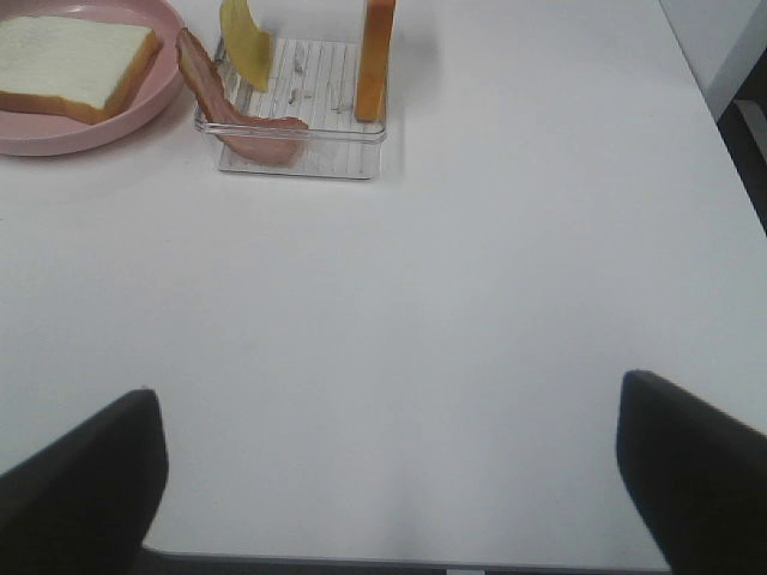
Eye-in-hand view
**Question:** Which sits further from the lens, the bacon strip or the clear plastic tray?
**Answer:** the clear plastic tray

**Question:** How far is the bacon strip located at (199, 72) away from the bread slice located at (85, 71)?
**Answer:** 117 mm

